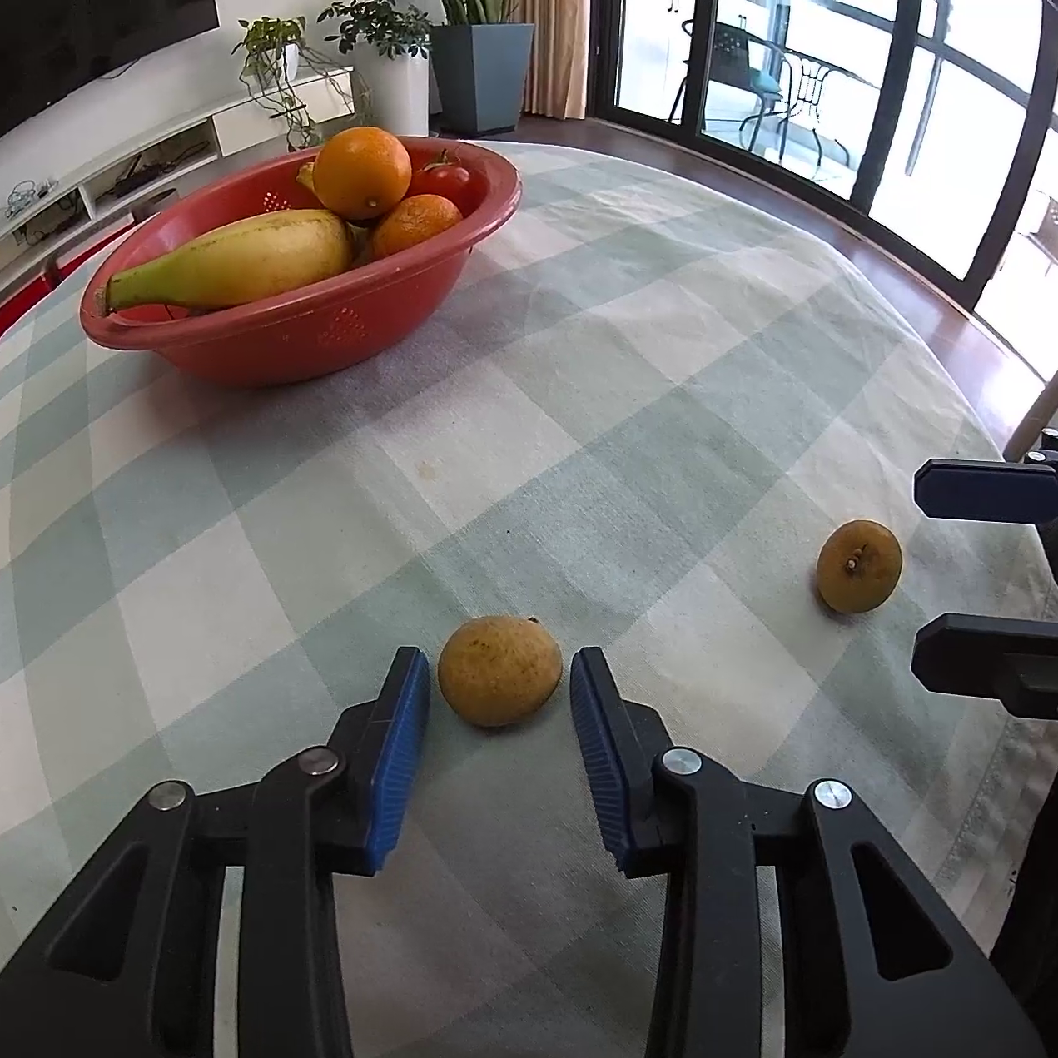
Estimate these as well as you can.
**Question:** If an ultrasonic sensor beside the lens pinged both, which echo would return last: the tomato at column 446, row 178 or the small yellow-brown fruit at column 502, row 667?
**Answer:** the tomato

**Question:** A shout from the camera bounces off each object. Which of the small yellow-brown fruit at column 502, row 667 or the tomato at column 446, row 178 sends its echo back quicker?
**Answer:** the small yellow-brown fruit

